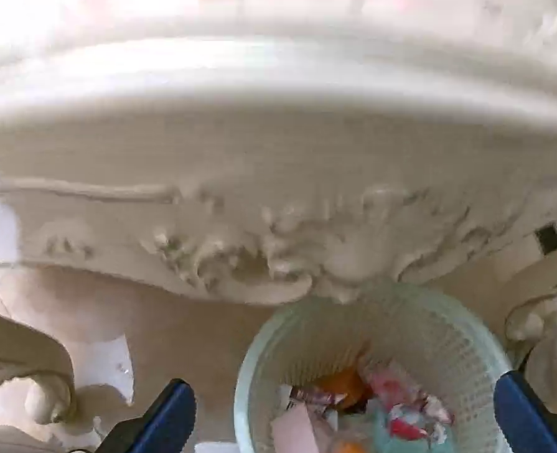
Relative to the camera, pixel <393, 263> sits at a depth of 25 cm.
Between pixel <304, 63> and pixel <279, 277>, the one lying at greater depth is pixel <279, 277>.
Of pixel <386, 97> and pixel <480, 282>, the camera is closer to pixel <386, 97>.
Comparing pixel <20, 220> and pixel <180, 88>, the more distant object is pixel <20, 220>.
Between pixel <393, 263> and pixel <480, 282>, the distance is 47 cm.
